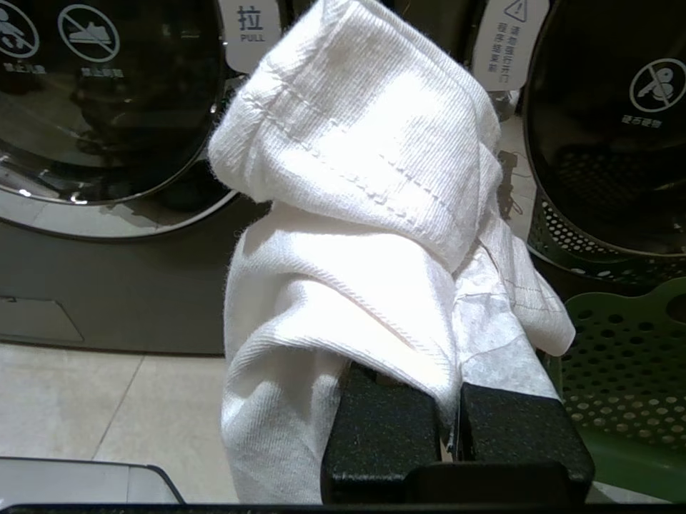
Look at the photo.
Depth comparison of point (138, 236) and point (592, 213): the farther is point (138, 236).
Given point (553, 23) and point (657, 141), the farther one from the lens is point (657, 141).
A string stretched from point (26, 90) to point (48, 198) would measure 0.132 m.
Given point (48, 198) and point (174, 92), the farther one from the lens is point (48, 198).
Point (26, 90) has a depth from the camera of 0.523 m.
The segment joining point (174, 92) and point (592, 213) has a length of 0.488 m.
